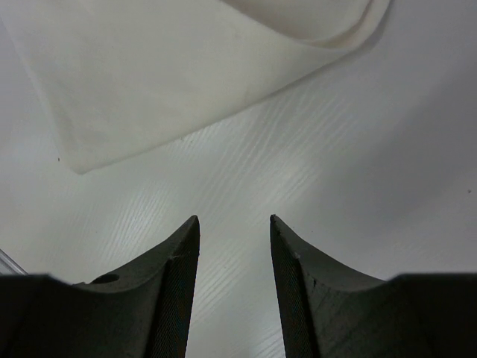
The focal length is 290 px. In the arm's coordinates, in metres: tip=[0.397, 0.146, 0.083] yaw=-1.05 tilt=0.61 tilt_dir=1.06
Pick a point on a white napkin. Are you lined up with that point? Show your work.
White napkin: at (130, 76)
Where the gripper would land if lowered straight down: (267, 175)
Gap right in the image ≈ -0.109 m
Gap up in the image ≈ 0.069 m
Image right, in the arm's axes = (cos(yaw), sin(yaw)) = (cos(-1.05), sin(-1.05)) = (0.498, -0.867)
Image up, in the arm's axes = (-sin(yaw), cos(yaw)) = (0.867, 0.498)
Move = gap right × image right + gap up × image up = -0.109 × (0.498, -0.867) + 0.069 × (0.867, 0.498) = (0.006, 0.129) m
Target = tip + move = (0.397, 0.146) + (0.006, 0.129) = (0.403, 0.275) m
Distance to move = √(0.006² + 0.129²) = 0.129 m
Lined up (within 0.02 m)? 0.129 ≥ 0.02, so no
